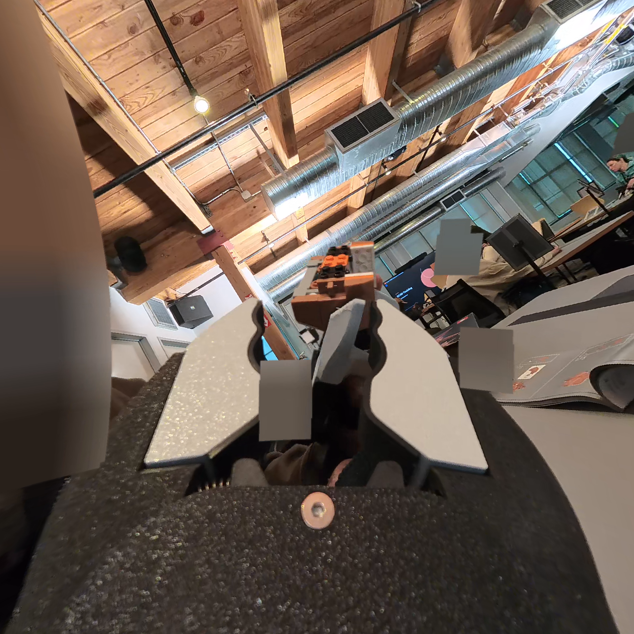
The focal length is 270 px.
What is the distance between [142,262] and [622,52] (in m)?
8.47

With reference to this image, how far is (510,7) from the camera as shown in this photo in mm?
3488

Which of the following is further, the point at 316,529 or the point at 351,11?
the point at 351,11

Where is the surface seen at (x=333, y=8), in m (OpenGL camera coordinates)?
(0.132, 2.586, -2.330)

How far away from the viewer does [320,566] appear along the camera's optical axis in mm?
43

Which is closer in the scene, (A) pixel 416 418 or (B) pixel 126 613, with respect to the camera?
(B) pixel 126 613

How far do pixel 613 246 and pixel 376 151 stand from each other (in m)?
2.27

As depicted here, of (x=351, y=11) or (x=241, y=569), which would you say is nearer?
(x=241, y=569)

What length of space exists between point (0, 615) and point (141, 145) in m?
2.60

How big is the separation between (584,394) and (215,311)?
4703mm

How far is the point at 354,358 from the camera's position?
0.16 metres

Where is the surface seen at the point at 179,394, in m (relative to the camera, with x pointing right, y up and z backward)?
(-0.038, -0.022, -0.076)

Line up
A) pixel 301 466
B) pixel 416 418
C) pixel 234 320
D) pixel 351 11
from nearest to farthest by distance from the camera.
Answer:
pixel 416 418 < pixel 234 320 < pixel 301 466 < pixel 351 11

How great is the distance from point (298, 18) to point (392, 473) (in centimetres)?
329.7

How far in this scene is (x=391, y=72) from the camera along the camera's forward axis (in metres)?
2.78

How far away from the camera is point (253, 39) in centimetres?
205.5

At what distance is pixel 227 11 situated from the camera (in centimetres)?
196.3

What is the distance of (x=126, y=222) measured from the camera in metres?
2.96

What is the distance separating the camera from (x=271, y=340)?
323.2cm

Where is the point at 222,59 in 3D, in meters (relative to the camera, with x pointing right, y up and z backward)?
(-0.752, 2.037, -2.197)

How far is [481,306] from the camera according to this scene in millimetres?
2212

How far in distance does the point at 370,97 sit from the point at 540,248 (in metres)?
2.67

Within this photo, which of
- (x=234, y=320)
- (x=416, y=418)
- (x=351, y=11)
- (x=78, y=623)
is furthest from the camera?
(x=351, y=11)
